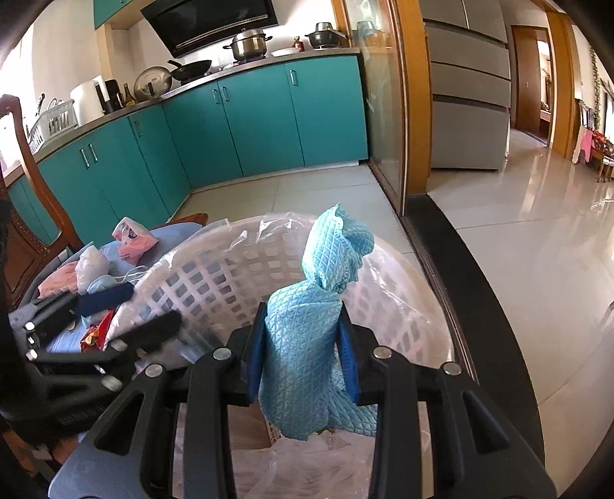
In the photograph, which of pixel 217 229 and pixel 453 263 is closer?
pixel 217 229

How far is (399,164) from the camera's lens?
861 millimetres

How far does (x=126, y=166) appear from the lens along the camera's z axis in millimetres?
896

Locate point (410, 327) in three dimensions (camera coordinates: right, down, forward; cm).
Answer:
(8.1, 5.9, 15.8)

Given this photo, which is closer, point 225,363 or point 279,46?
point 225,363

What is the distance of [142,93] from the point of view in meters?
1.130

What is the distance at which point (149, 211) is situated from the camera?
1.106 metres

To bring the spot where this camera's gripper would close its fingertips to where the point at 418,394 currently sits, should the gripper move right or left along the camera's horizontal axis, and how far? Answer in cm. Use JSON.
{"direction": "right", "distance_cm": 3.9}

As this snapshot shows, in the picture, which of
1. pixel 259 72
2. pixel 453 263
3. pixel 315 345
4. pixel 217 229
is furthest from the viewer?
pixel 259 72

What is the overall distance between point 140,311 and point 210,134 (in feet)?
4.723

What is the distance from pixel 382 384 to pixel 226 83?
1535 mm

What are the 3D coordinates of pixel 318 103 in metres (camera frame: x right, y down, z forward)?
(0.090, -0.859, 1.204)

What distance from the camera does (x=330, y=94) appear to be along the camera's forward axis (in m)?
1.164

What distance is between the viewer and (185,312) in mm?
241

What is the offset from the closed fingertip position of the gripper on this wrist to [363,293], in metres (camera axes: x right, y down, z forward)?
(0.059, 0.008, 0.101)

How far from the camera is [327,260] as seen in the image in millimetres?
115

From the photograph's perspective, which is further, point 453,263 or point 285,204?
point 285,204

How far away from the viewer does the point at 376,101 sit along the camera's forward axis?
100.4 centimetres

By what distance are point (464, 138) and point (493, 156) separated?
31.4cm

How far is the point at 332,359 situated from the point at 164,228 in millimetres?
385

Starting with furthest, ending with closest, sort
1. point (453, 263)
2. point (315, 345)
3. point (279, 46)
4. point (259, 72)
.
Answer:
point (279, 46) > point (259, 72) > point (453, 263) > point (315, 345)

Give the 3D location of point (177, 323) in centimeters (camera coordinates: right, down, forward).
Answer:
(-7.7, 4.5, 12.4)

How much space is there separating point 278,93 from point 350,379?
1455mm

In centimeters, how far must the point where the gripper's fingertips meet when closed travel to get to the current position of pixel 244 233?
14.8

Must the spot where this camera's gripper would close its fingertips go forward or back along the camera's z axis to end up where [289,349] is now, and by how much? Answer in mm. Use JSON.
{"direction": "back", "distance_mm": 39}

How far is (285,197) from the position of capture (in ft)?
4.259

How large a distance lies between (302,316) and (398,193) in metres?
1.006
